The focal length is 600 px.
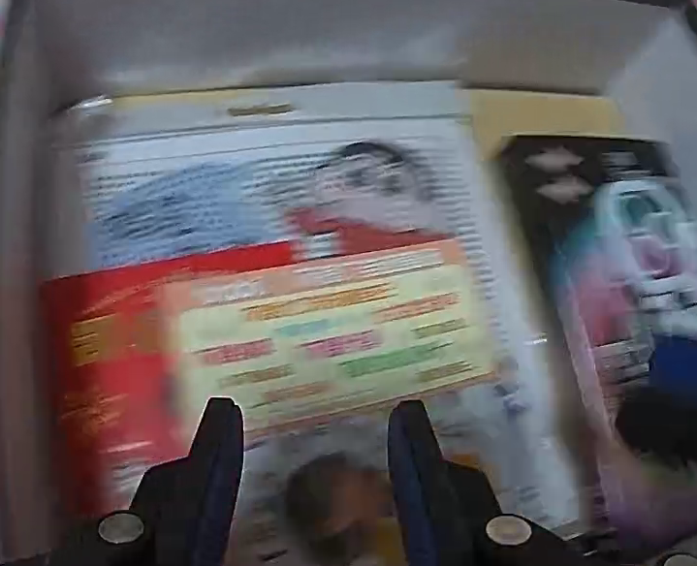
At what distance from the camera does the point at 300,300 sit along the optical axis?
0.612ft

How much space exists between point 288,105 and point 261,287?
2.74 inches

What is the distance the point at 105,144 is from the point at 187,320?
0.224 feet

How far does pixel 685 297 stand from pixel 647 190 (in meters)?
0.050

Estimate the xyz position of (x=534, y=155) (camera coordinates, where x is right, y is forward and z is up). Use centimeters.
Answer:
(7.7, 23.3, 5.2)

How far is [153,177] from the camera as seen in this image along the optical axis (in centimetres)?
18.7

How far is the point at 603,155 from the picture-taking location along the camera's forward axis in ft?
0.790

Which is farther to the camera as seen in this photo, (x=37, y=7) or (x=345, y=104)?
(x=345, y=104)

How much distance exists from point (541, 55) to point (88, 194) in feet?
0.653

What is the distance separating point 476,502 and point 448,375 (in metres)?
0.106

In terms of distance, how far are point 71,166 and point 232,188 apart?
0.056 metres

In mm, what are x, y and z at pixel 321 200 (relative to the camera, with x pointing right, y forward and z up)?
(-9, 198, 28)

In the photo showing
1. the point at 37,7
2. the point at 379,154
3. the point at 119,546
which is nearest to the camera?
the point at 119,546

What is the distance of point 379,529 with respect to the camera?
172 millimetres

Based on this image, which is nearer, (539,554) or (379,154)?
(539,554)

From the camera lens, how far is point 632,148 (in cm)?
24.7

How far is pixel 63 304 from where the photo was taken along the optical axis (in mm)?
167

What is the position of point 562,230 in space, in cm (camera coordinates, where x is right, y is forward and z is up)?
(8.4, 22.4, 2.0)

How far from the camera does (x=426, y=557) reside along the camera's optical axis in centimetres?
8.0

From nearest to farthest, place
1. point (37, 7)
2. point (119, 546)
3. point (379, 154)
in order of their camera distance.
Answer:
point (119, 546), point (37, 7), point (379, 154)

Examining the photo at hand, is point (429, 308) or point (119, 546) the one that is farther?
point (429, 308)

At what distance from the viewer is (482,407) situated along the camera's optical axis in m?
0.193

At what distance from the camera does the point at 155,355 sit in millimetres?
170
